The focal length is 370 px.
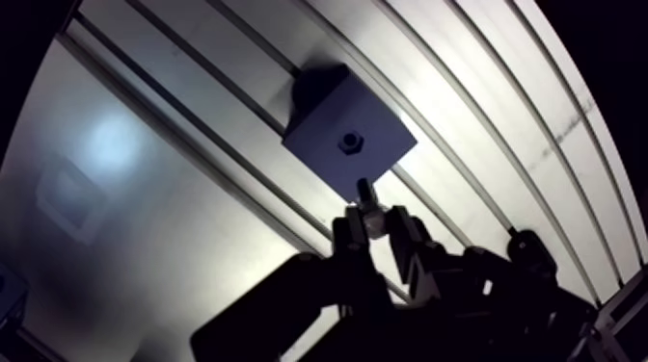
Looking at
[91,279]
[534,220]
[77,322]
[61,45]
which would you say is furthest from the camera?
[77,322]

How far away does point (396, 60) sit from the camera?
1.030ft

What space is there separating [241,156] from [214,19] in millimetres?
137

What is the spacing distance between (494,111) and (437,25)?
0.10 metres

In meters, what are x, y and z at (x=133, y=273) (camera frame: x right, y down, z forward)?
(-0.219, 0.111, 0.413)

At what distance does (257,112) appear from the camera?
0.34 metres

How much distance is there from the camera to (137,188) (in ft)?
1.19

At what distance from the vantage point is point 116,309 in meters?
0.44

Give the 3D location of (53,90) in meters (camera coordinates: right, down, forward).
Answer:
(-0.275, -0.101, 0.318)

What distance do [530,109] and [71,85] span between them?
0.48m

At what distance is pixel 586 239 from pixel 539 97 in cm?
21.9

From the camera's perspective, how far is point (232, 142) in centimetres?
35.2

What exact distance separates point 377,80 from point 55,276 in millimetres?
494

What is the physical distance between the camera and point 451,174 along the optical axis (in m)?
0.36

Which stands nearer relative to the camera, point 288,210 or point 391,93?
point 391,93

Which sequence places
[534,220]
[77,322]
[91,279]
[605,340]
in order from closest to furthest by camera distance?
[534,220] → [91,279] → [77,322] → [605,340]

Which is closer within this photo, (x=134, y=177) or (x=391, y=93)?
(x=391, y=93)

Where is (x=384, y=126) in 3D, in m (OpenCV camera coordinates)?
(0.055, -0.043, 0.270)

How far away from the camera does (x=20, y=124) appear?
1.094 ft

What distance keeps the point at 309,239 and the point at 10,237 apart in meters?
0.44

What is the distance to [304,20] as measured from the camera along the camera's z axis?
0.30 metres

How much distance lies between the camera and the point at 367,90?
0.26 metres

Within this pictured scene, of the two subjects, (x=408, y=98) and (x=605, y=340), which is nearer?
(x=408, y=98)
